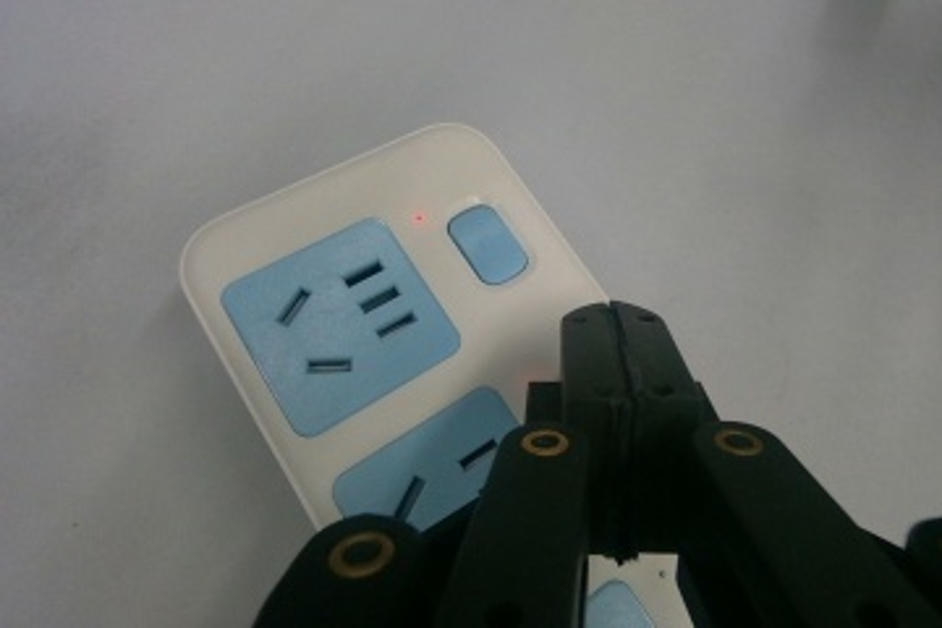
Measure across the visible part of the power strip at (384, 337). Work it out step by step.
Actual size ≈ 6.9 cm
Edge pixels: (251, 413), (561, 238)
Size in the image = √((561 - 251)² + (413 - 238)²) = 356 px
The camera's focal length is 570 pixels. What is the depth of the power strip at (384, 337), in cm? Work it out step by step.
Depth = focal length · actual size / size in the image = 570 · 6.9 / 356 = 11.0 cm
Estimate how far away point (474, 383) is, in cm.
11.0
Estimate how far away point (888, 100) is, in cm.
19.9
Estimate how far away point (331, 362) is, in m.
0.106
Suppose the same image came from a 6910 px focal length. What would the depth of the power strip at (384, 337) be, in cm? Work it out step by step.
Depth = focal length · actual size / size in the image = 6910 · 6.9 / 356 = 133.9 cm
